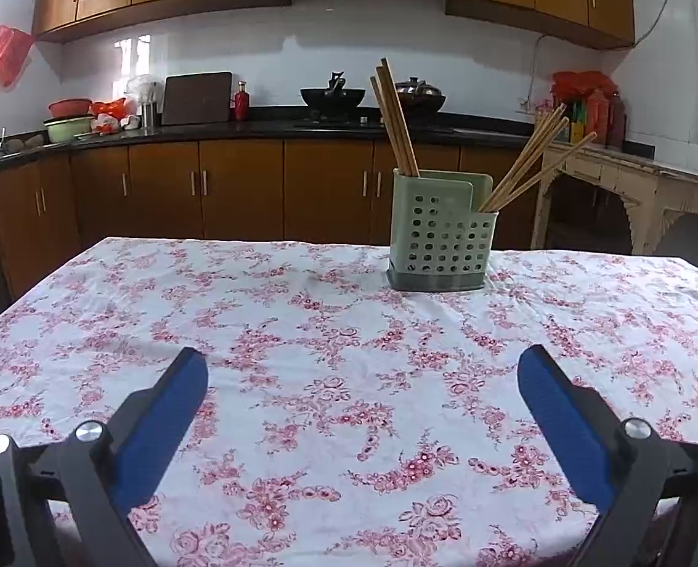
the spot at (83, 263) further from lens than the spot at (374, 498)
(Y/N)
Y
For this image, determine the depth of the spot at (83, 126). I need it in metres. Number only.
1.684
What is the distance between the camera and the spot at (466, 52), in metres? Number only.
1.795
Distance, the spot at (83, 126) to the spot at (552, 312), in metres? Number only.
2.412
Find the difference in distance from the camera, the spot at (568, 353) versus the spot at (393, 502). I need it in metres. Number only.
0.137
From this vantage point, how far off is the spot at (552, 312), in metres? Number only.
0.423
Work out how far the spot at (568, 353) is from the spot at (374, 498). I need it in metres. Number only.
0.258
